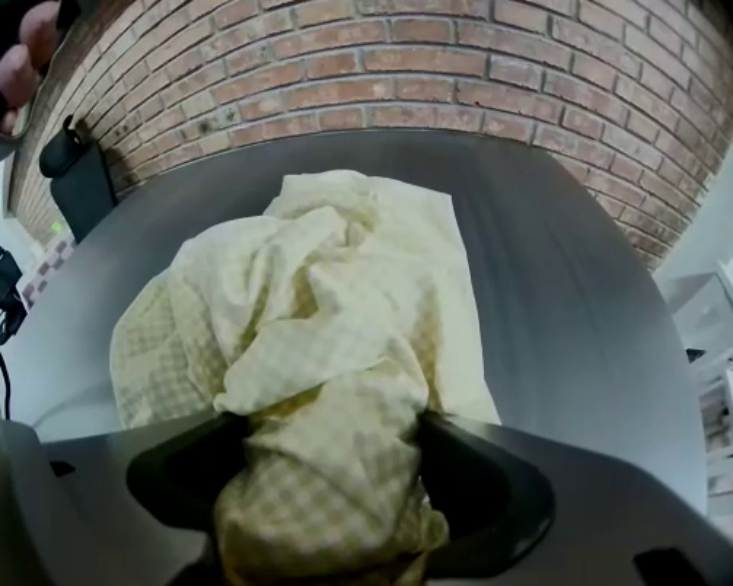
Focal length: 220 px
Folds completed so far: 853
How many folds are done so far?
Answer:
853 folds
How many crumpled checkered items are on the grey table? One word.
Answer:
One
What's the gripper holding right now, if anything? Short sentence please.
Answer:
It's holding a crumpled pale yellow checkered cloth.
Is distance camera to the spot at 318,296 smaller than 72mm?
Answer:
No
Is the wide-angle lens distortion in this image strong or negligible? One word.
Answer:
Strong
